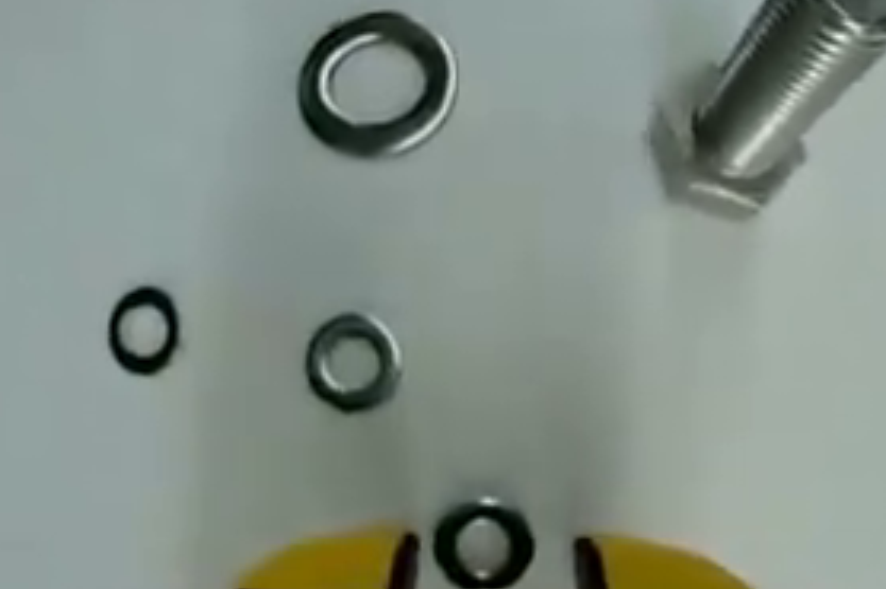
Q: Compare the small washer at (352,358) with the upright bolt at (791,71): which one is closer to the camera? Tell me briefly.
A: The upright bolt is in front.
Q: How broad is the small washer at (352,358)? Report lengths in m. Tell me briefly.
A: The small washer at (352,358): about 0.019 m.
